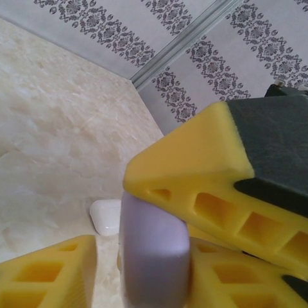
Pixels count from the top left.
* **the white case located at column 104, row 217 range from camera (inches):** 11.5
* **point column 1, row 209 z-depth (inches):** 8.4
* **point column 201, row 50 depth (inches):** 28.8
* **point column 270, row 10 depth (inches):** 25.9
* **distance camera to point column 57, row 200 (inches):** 10.7
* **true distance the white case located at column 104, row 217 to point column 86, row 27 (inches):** 17.1
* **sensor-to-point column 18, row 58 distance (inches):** 14.3
